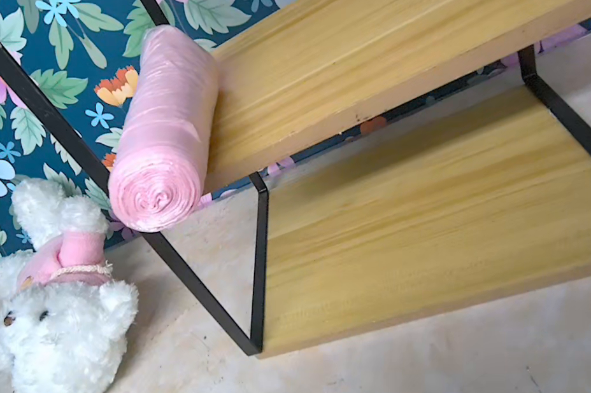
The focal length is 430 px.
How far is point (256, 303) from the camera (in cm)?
39.0
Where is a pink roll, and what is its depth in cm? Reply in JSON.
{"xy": [156, 180], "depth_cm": 20.6}
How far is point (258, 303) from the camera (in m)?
0.389
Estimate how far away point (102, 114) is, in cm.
55.1
